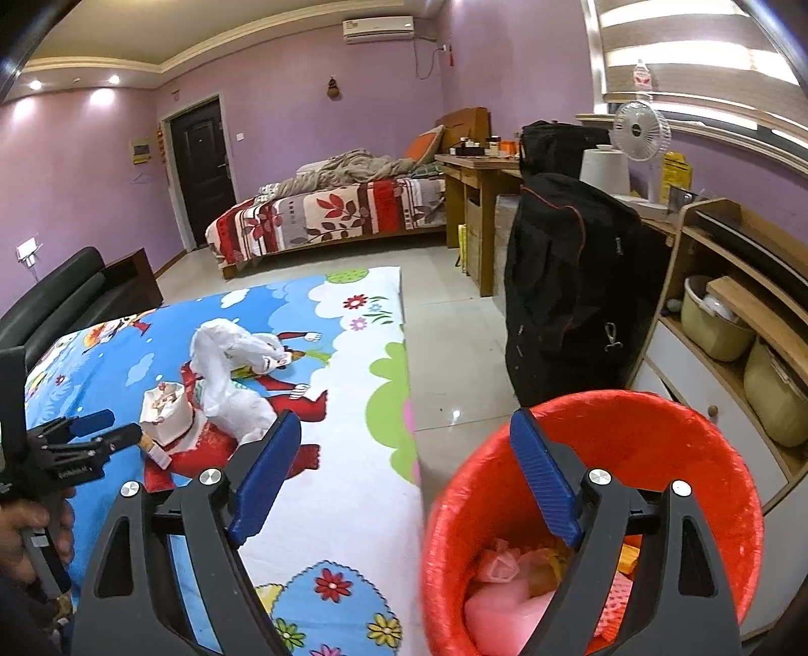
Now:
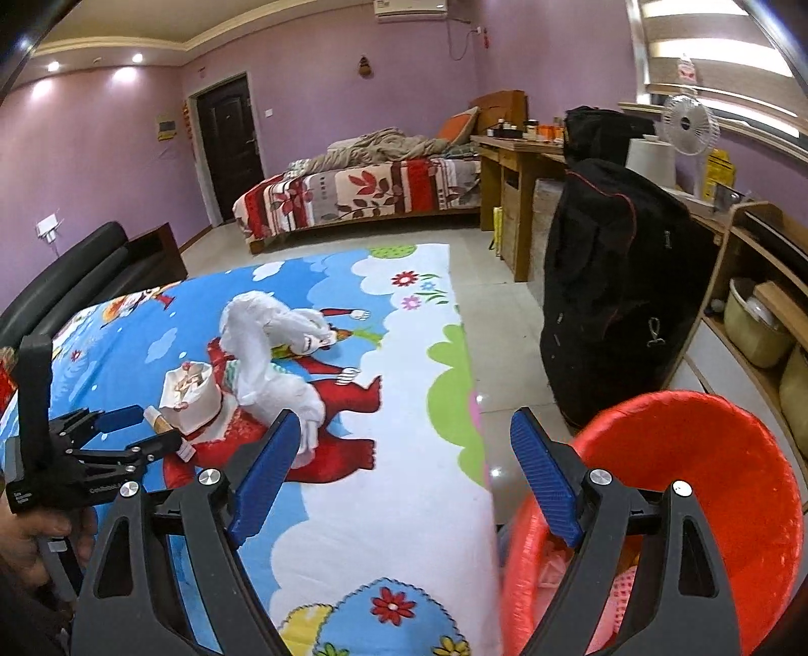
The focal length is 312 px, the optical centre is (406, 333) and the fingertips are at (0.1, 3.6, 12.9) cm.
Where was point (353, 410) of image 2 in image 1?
[302, 419]
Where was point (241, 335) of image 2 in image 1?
[204, 357]
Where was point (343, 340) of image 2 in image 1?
[297, 360]
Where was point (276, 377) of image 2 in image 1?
[236, 392]
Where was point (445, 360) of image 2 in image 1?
[384, 374]
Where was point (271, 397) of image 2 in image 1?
[231, 409]
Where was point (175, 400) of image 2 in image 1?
[154, 416]
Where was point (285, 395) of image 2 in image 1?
[243, 407]
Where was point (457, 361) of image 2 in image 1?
[396, 375]
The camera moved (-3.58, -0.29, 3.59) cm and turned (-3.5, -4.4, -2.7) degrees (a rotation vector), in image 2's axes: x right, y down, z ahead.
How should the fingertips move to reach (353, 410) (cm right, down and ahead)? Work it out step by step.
Same point in image 1: (302, 419)
Lens distortion: too large to triangulate
Depth ≈ 25.1 cm
Right of the camera ≈ -4.4 cm
Down from the camera ≈ 6.4 cm
Offset = (right, down, depth) - fingertips = (-4.4, 6.4, 25.1) - (0.1, 3.6, 12.9) = (-4.5, 2.8, 12.2) cm
If I closed now, would that point be between the fingertips? no
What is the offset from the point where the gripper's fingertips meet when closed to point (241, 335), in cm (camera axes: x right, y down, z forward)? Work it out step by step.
Same point in image 1: (204, 357)
Lens distortion: too large to triangulate
Depth ≈ 21.1 cm
Right of the camera ≈ -12.4 cm
Down from the camera ≈ 0.2 cm
Offset = (right, down, depth) - fingertips = (-12.4, 0.2, 21.1) - (0.1, 3.6, 12.9) = (-12.5, -3.4, 8.2) cm
If I closed now, would that point be between the fingertips? no
